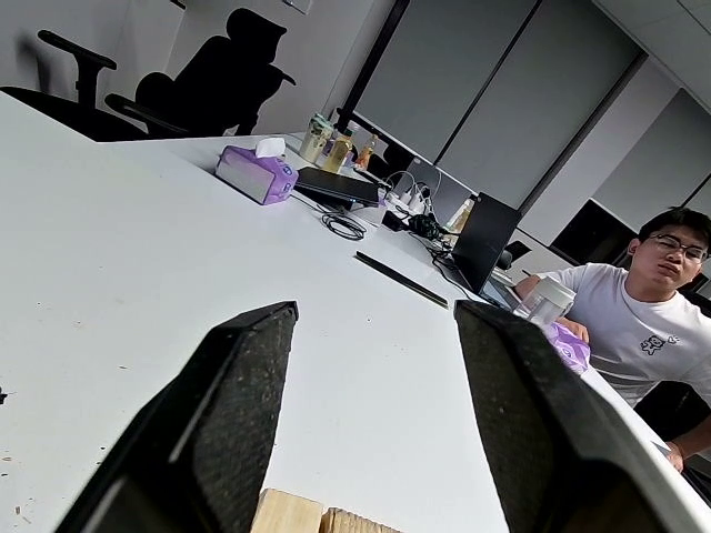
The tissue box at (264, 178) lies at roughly 538 millimetres from the camera.
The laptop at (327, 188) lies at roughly 775 millimetres from the camera.
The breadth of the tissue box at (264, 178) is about 66 millimetres.
